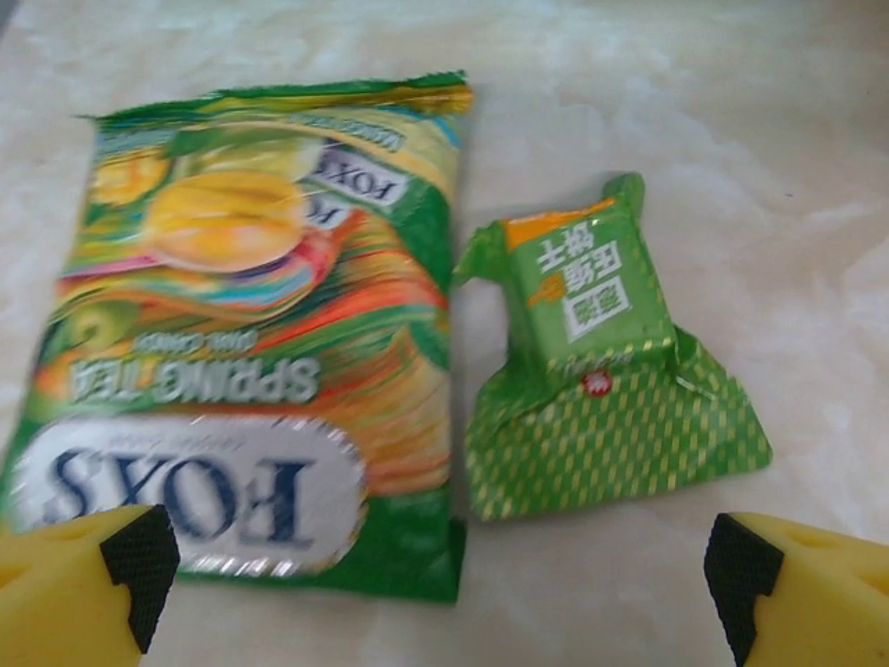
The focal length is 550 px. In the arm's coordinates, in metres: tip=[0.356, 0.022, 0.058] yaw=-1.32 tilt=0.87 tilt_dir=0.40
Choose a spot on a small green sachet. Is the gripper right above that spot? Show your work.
Small green sachet: pixel (597, 368)
Going straight down, the gripper lands at: (465, 546)
Error right in the picture ≈ 0.033 m
Error up in the picture ≈ 0.039 m
Picture right, in the arm's axes = (cos(yaw), sin(yaw)) = (cos(-1.32), sin(-1.32)) = (0.248, -0.969)
Picture up, in the arm's axes = (-sin(yaw), cos(yaw)) = (0.969, 0.248)
Move = error right · picture right + error up · picture up = 0.033 · (0.248, -0.969) + 0.039 · (0.969, 0.248) = (0.046, -0.022) m
Target = tip + move = (0.356, 0.022) + (0.046, -0.022) = (0.402, 0.000) m
Length of the move = √(0.046² + (-0.022)²) = 0.051 m
Lined up (within 0.02 m)? 0.051 ≥ 0.02, so no
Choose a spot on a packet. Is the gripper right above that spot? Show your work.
Packet: pixel (236, 335)
Going straight down, the gripper lands at: (465, 546)
Error right in the picture ≈ -0.056 m
Error up in the picture ≈ 0.051 m
Picture right, in the arm's axes = (cos(yaw), sin(yaw)) = (cos(-1.32), sin(-1.32)) = (0.248, -0.969)
Picture up, in the arm's axes = (-sin(yaw), cos(yaw)) = (0.969, 0.248)
Move = error right · picture right + error up · picture up = -0.056 · (0.248, -0.969) + 0.051 · (0.969, 0.248) = (0.036, 0.067) m
Target = tip + move = (0.356, 0.022) + (0.036, 0.067) = (0.392, 0.089) m
Length of the move = √(0.036² + 0.067²) = 0.076 m
Lined up (within 0.02 m)? 0.076 ≥ 0.02, so no
